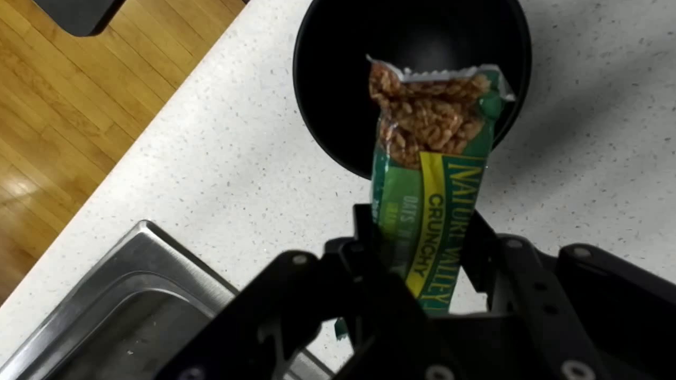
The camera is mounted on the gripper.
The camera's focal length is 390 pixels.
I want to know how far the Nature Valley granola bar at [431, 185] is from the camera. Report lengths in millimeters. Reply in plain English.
The Nature Valley granola bar at [431, 185] appears at a camera distance of 136 mm.
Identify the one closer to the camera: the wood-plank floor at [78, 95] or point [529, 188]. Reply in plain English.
Of the wood-plank floor at [78, 95] and point [529, 188], the shallower in depth is point [529, 188].
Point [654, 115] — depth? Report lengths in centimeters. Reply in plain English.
From the lens, point [654, 115] is about 25.0 cm away.
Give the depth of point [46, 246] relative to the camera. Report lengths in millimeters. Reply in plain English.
From where the picture was taken, point [46, 246] is about 1380 mm away.
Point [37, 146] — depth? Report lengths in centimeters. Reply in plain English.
From where the picture was taken, point [37, 146] is about 123.5 cm away.
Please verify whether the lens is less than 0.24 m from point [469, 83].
Yes.
